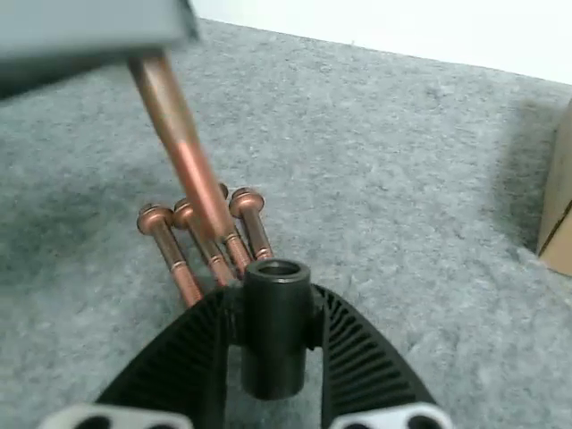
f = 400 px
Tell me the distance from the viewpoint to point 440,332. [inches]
7.3
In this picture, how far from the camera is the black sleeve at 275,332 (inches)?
4.5
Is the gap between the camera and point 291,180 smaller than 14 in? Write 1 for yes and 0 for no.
1
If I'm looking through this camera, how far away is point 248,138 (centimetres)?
29.7
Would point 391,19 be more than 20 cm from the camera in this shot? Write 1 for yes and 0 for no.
1
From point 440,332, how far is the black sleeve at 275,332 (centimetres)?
10.5
